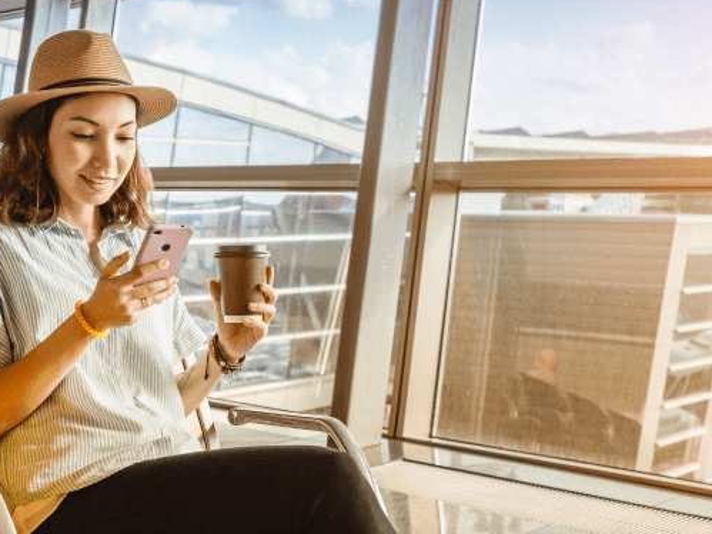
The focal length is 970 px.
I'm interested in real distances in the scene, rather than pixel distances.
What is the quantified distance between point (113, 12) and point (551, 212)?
297 centimetres

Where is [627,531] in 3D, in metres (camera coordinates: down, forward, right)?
(0.85, 3.13, 0.87)

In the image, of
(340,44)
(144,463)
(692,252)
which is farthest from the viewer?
(340,44)

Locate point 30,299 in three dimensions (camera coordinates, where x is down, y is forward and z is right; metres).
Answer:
(0.05, 1.55, -0.52)

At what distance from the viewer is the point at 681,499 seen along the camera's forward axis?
3576 mm

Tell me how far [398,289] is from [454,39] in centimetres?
113

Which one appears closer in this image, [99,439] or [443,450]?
[99,439]

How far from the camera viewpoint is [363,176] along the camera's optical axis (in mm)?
4074

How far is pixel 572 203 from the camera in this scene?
4.06m

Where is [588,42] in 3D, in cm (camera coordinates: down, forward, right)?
(-95, 413, 98)

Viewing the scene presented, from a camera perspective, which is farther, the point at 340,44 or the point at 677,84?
the point at 340,44

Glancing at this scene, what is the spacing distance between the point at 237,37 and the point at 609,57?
205 cm

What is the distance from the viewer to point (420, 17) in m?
4.15

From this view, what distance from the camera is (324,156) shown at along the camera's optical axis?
472cm

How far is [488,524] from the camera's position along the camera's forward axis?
10.4 ft

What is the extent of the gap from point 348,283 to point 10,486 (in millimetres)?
2639

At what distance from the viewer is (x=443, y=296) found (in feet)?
14.4

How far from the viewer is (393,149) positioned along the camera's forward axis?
4.08m

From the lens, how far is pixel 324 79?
4858 millimetres

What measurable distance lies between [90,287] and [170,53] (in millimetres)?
3995

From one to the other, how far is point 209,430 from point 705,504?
7.43 feet

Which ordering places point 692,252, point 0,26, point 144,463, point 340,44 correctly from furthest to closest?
point 0,26, point 340,44, point 692,252, point 144,463

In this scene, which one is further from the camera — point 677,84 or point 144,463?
point 677,84
